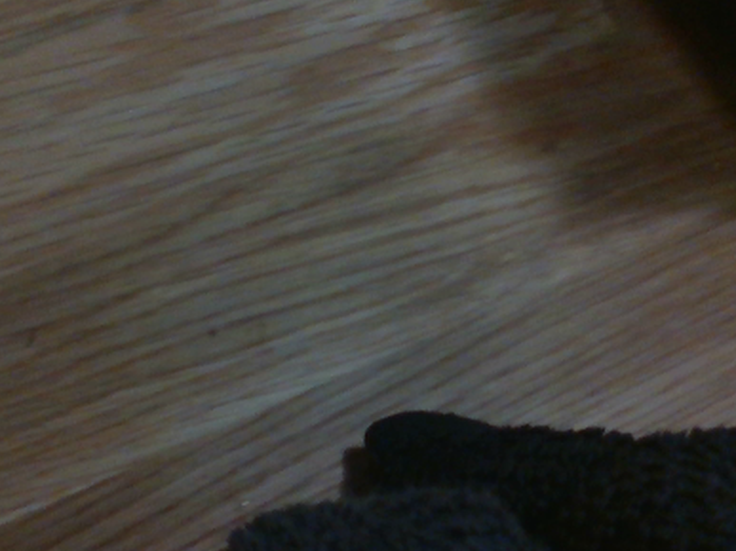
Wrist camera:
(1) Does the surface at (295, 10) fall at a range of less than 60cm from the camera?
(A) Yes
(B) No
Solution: A
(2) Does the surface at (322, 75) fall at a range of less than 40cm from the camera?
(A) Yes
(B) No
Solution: A
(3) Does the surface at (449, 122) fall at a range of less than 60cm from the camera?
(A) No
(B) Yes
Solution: B
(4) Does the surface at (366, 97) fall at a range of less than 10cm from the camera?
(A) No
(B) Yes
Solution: A
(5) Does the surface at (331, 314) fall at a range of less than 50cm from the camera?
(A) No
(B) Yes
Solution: B
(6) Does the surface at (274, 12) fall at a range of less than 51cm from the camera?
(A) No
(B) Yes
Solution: B
